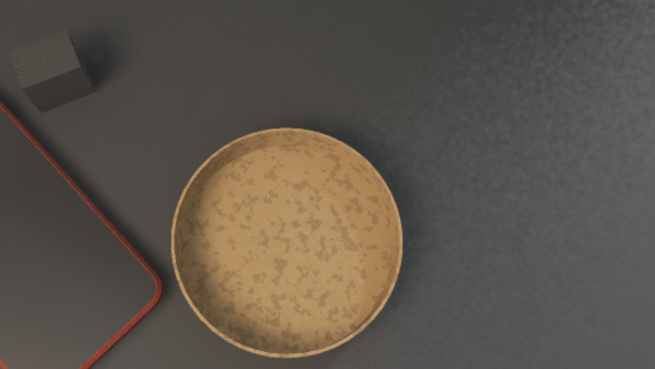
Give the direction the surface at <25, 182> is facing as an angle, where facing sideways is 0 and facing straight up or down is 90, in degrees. About 90°.
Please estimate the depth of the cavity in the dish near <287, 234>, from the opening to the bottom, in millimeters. About 17 mm.
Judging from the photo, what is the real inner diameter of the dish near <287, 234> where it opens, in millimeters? About 96 mm.
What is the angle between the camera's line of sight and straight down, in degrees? About 19°.
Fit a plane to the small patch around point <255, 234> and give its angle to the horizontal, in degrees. About 0°.
